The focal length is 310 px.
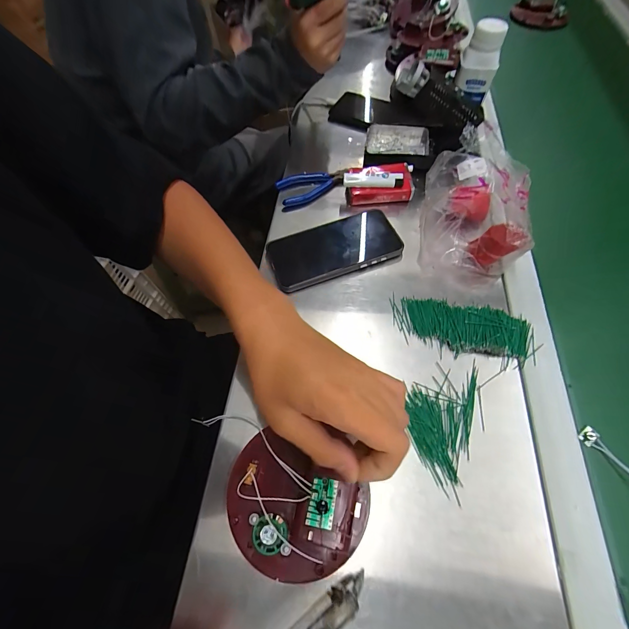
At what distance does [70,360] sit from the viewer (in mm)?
310

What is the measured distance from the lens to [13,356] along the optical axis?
291mm

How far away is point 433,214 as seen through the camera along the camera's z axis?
0.362 meters

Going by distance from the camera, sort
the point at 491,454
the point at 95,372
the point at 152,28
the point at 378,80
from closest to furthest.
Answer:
the point at 491,454, the point at 95,372, the point at 152,28, the point at 378,80

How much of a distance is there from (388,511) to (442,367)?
14.7 centimetres

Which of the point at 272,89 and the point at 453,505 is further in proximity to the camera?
the point at 272,89

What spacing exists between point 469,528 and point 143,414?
33.2 cm

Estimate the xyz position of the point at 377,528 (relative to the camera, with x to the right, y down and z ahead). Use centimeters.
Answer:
(5.3, 17.9, 25.7)

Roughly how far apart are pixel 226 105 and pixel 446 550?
0.613 m

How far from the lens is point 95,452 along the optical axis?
31.2 centimetres

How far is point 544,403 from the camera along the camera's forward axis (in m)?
0.308

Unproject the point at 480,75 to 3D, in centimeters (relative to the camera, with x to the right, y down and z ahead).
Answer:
(22.6, -32.4, 41.7)

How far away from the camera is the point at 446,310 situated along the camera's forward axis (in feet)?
1.145

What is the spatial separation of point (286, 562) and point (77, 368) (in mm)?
269

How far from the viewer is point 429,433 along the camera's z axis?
0.291 meters

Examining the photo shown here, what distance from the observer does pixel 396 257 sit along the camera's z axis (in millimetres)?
393

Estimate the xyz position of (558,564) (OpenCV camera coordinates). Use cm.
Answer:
(19.7, 20.2, 24.9)

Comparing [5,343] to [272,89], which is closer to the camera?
[5,343]

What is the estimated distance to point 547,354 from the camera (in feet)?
1.062

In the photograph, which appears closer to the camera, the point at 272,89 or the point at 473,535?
the point at 473,535

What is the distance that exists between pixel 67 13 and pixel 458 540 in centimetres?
83.9

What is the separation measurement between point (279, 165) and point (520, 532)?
80.7 cm

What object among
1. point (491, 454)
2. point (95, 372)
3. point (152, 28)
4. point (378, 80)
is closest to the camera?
point (491, 454)
